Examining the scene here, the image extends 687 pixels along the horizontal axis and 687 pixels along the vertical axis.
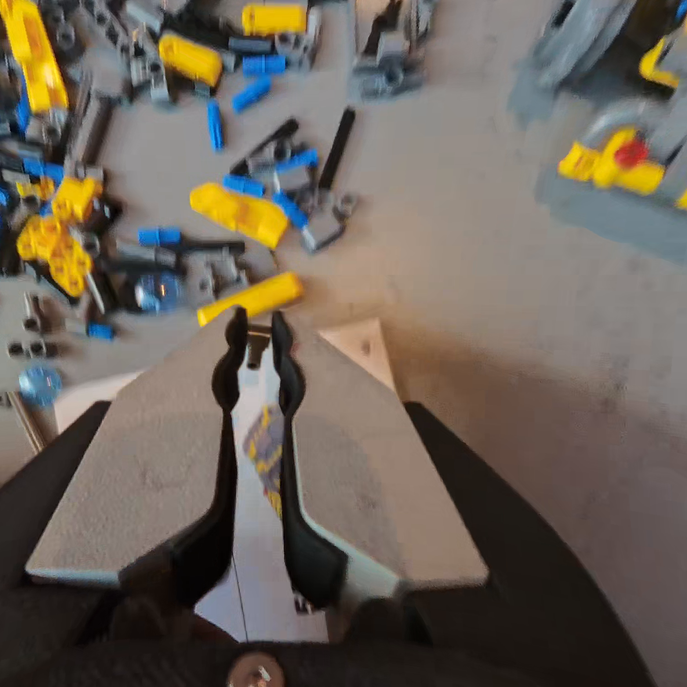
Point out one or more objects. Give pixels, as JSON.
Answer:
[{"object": "yellow beam", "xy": [250, 295]}, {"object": "small dark pin", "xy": [254, 345]}]

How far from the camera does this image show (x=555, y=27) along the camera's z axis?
169 mm

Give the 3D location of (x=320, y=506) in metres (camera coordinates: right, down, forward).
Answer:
(-0.005, 0.026, 0.073)

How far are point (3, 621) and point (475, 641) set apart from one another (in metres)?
0.059

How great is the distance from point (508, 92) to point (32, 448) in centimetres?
22.1

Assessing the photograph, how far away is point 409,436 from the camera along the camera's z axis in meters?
0.090

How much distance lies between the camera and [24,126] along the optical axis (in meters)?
0.164

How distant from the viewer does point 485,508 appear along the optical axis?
78 mm

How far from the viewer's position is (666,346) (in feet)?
0.602

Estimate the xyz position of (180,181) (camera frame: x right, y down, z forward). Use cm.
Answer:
(-6.5, -6.2, 17.3)

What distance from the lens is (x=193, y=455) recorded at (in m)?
0.078

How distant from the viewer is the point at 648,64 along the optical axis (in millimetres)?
162

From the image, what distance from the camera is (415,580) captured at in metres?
0.065
